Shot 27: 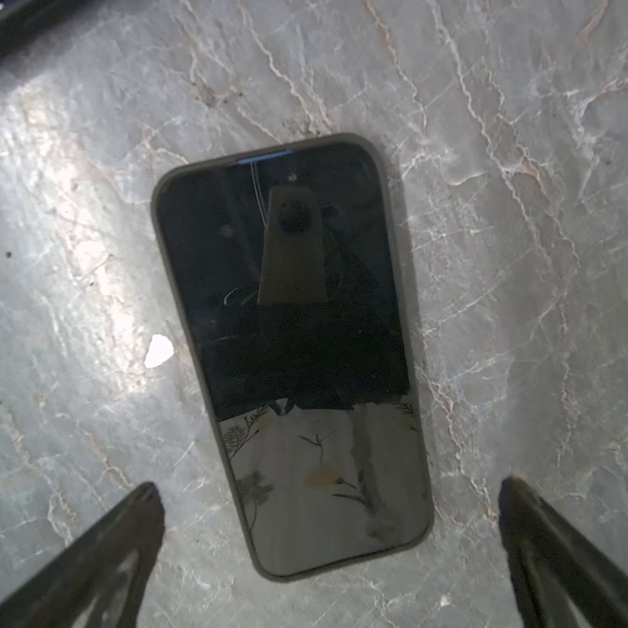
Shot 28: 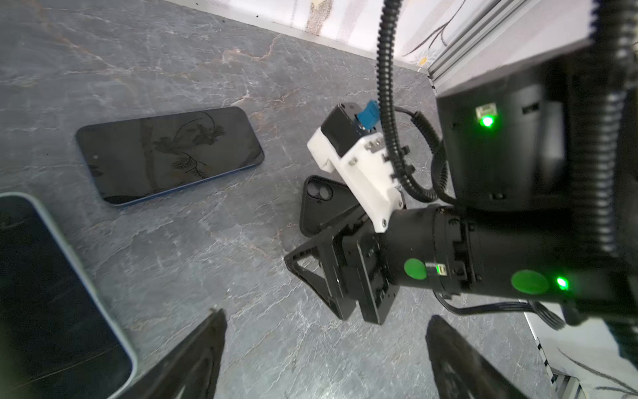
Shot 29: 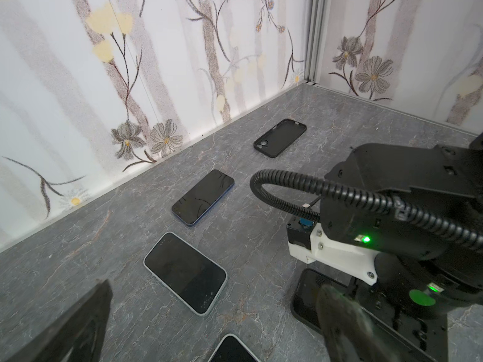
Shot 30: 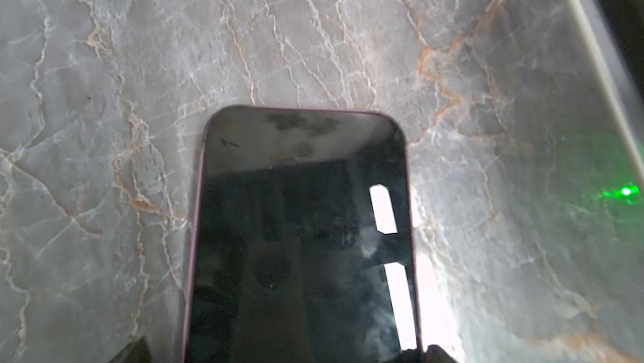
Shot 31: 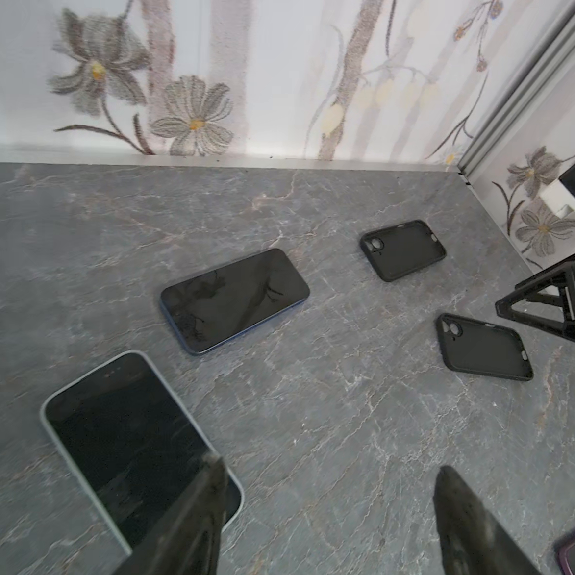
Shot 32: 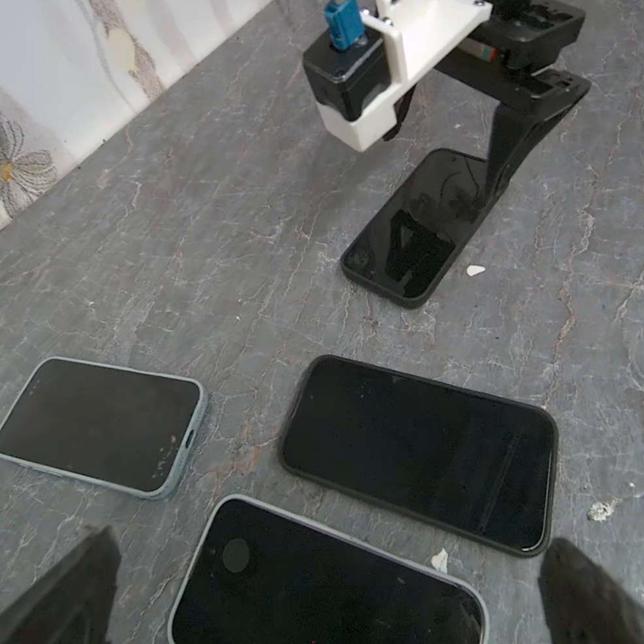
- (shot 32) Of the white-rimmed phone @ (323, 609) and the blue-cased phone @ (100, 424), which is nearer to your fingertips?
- the white-rimmed phone
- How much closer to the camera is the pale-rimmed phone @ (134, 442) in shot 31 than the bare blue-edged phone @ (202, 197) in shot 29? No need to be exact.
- 22 centimetres
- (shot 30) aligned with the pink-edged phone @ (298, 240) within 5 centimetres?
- yes
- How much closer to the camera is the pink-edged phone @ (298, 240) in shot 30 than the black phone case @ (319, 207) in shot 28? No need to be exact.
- 18 centimetres
